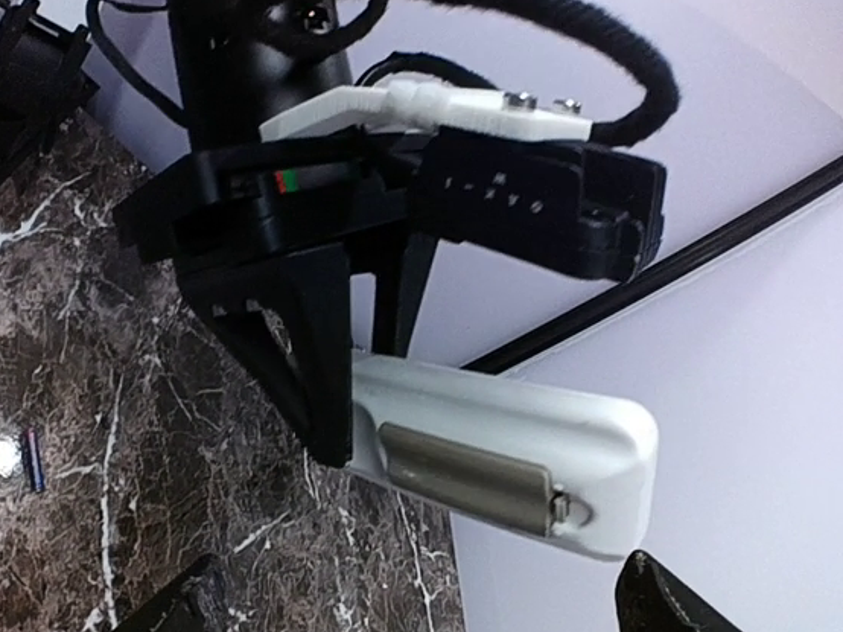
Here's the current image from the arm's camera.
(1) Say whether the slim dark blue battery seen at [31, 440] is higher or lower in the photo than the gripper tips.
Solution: higher
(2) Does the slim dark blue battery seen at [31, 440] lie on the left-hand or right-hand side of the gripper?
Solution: left
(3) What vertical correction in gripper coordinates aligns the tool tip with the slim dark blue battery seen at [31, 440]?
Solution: 10.6 centimeters down
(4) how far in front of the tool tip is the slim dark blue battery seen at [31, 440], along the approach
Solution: 15.3 centimeters
